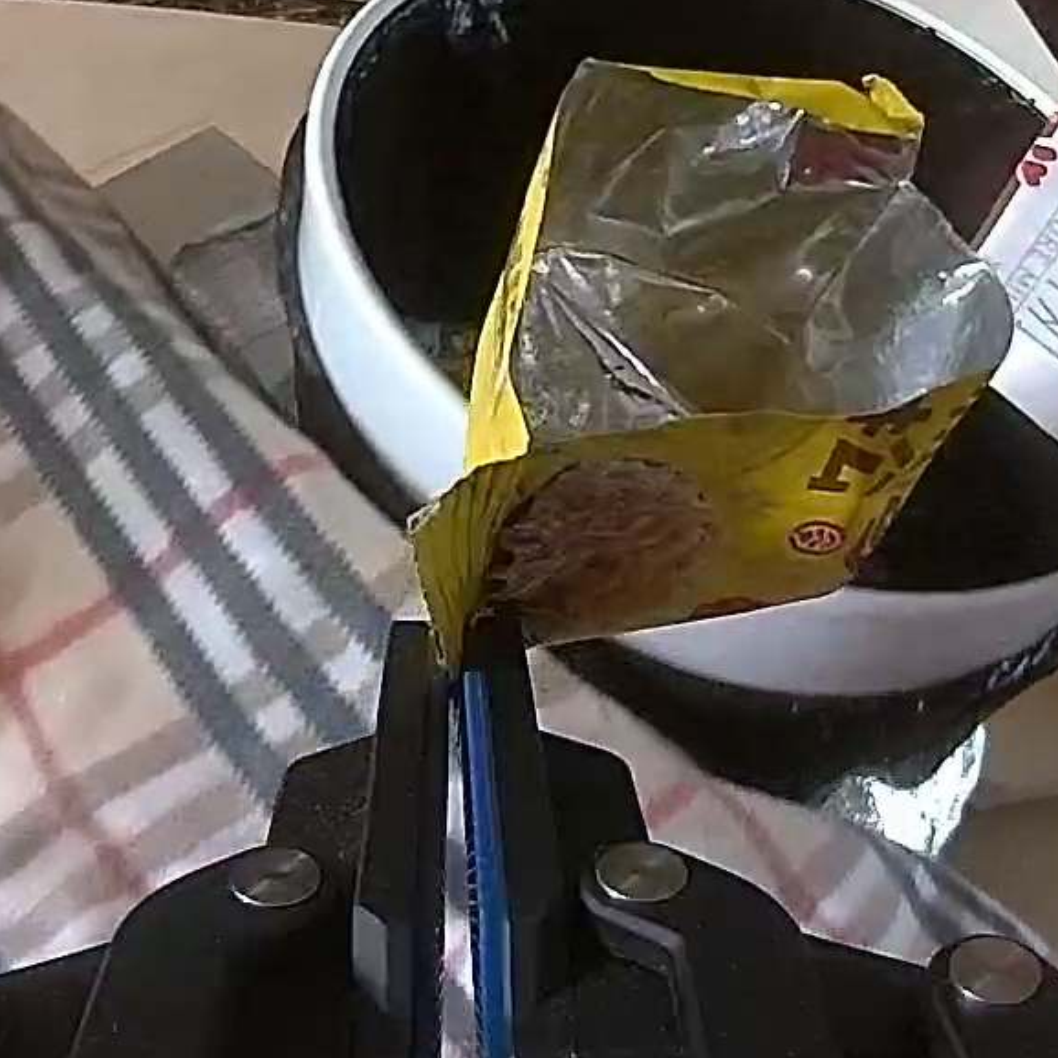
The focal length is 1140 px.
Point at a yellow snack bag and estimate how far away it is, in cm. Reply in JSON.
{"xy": [733, 346], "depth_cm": 9.8}
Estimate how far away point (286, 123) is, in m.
0.99
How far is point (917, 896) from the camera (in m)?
0.17
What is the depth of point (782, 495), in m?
0.10
